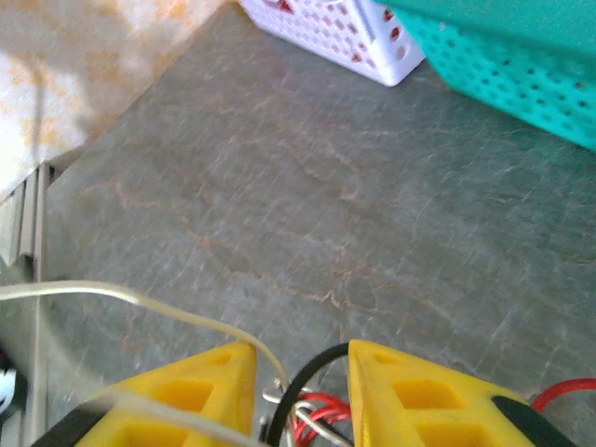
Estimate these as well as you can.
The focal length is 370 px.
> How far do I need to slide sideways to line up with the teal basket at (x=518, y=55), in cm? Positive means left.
-8.4
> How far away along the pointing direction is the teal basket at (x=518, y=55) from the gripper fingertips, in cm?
8.6
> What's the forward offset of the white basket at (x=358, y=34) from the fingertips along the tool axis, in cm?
19.2
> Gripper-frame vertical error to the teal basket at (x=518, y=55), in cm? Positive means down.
-6.9
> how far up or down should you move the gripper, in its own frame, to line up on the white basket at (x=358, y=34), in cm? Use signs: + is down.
-7.8
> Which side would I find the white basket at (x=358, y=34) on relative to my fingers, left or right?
right
